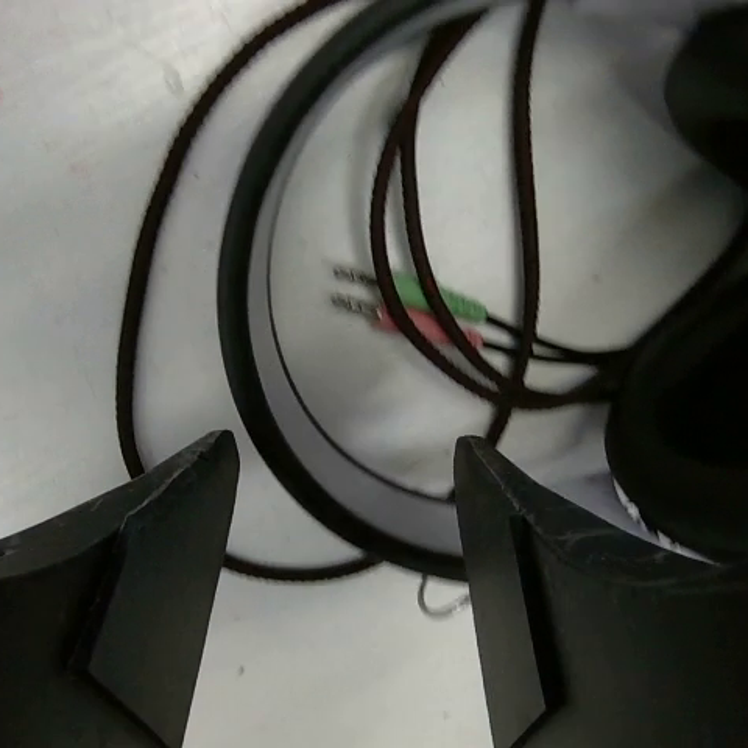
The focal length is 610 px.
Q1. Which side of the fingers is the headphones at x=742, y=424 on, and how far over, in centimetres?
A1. right: 10.3 cm

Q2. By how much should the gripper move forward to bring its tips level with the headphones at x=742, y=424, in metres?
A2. around 0.010 m

